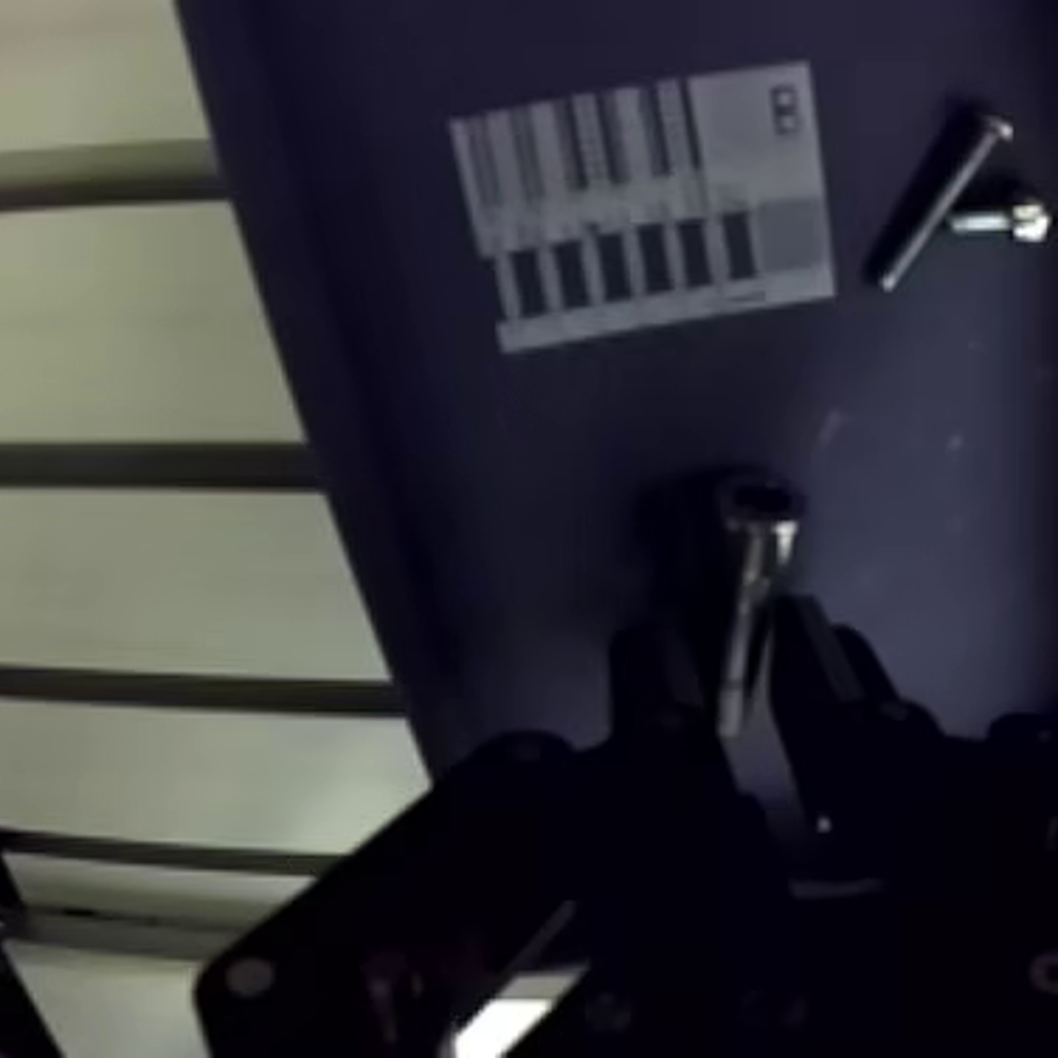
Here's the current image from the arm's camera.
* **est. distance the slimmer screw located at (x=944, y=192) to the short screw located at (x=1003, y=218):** 0.010 m
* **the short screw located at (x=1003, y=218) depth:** 0.142 m
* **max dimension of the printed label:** 0.051 m
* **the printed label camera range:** 0.146 m
